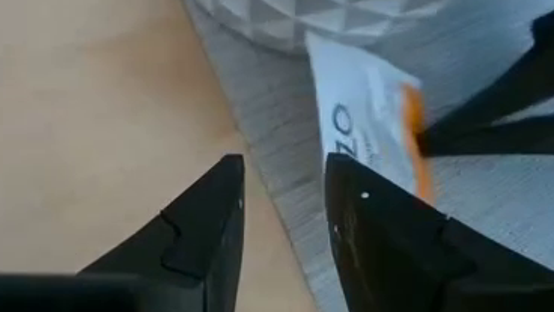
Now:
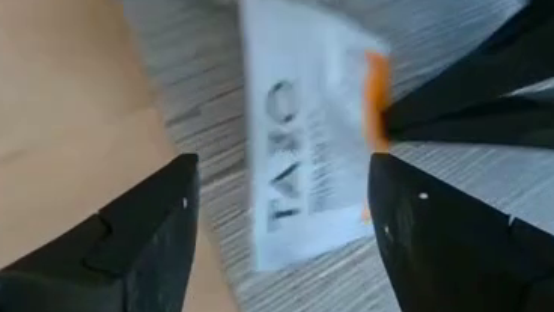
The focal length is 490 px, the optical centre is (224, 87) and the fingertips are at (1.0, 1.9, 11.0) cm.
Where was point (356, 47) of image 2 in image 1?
[393, 81]
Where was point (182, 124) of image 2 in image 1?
[261, 145]
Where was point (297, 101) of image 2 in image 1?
[351, 121]
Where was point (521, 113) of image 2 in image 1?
[533, 126]
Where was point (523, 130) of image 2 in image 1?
[535, 140]
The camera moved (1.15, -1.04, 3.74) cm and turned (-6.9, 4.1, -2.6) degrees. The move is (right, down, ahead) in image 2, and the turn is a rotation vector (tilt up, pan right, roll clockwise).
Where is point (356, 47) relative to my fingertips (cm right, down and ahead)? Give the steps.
Match in image 1: (393, 81)
Lens distortion: small
Without the rotation = (393, 81) rotated by (6.9, -4.1, 2.6) degrees = (357, 29)
Disparity in y = 29 - 47 = -18 px
Pixels from centre = 29 - 87 = -58 px
Depth = (focal length × move down - pixels from centre × move ahead) / disparity = (490 × (-1.04) - (-58) × 3.74) / (-18) = (-509.6 - (-216.92)) / (-18) = -292.68 / (-18) = 16.3 cm
Right of the camera = (x - centre x) × depth / focal length = (356 - 224) × 16.3 / 490 = 4.4 cm
Down from the camera = (y - centre y) × depth / focal length = (47 - 87) × 16.3 / 490 = -1.3 cm
Offset = (right, down, depth) - fingertips = (4.4, -1.3, 16.3) - (1.0, 1.9, 11.0) = (3.4, -3.2, 5.3) cm
Between the fingers? no
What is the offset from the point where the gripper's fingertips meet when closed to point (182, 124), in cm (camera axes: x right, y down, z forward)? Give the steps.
Match in image 1: (261, 145)
Lens distortion: small
Without the rotation = (261, 145) rotated by (6.9, -4.1, 2.6) degrees = (224, 86)
Disparity in x = 224 - 182 = 42 px
Pixels from centre = 224 - 224 = 0 px
Depth = (focal length × move right - pixels from centre × move ahead) / disparity = (490 × 1.15 - 0 × 3.74) / 42 = (563.5 - 0) / 42 = 563.5 / 42 = 13.4 cm
Right of the camera = (x - centre x) × depth / focal length = (182 - 224) × 13.4 / 490 = -1.1 cm
Down from the camera = (y - centre y) × depth / focal length = (124 - 87) × 13.4 / 490 = 1.0 cm
Offset = (right, down, depth) - fingertips = (-1.1, 1.0, 13.4) - (1.0, 1.9, 11.0) = (-2.1, -0.9, 2.4) cm
Between the fingers? no
